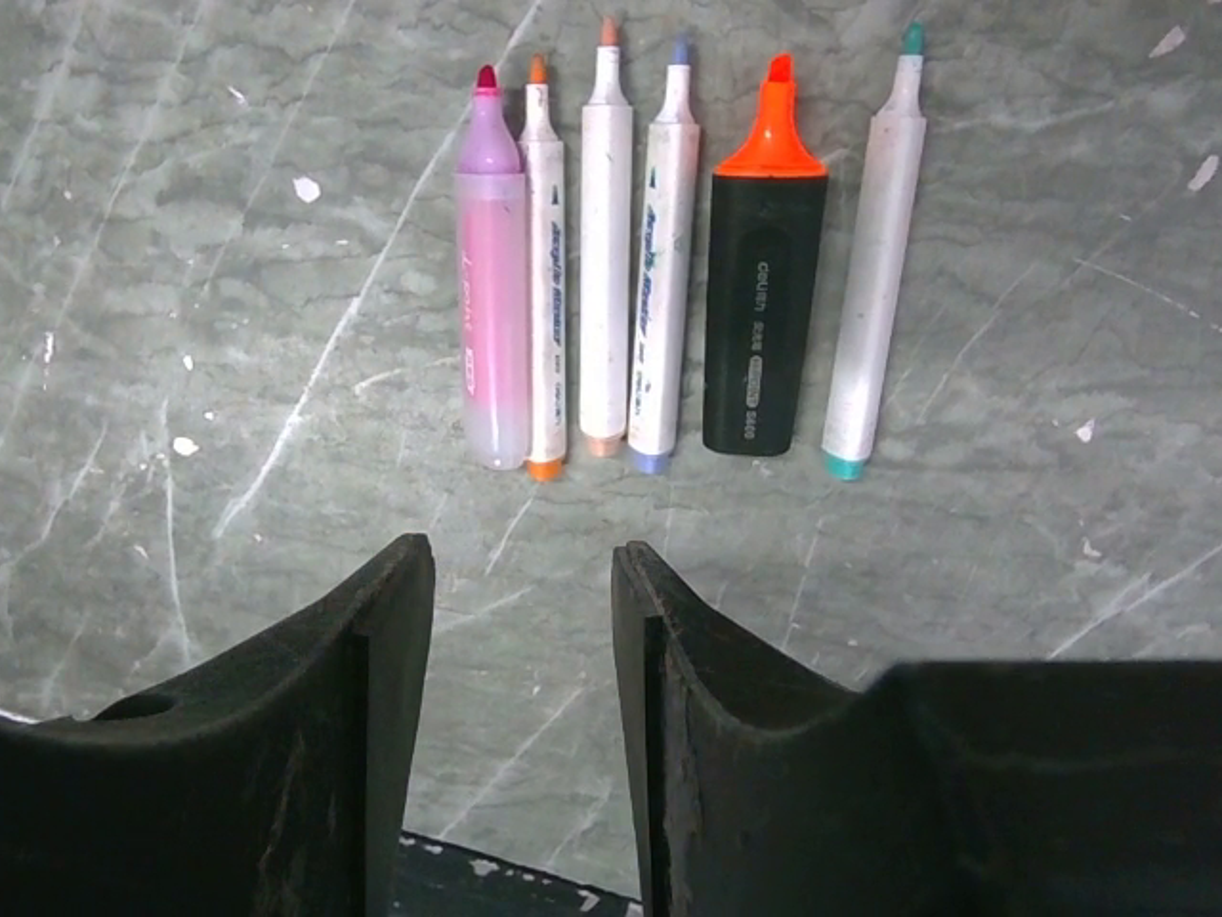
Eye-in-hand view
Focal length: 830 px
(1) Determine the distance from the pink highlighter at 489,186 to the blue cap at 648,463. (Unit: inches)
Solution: My estimate is 3.4 in.
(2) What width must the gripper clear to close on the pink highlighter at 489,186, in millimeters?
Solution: Around 17 mm, I'd say.
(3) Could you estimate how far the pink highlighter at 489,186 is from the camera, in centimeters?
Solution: I'd say 20.3 cm.
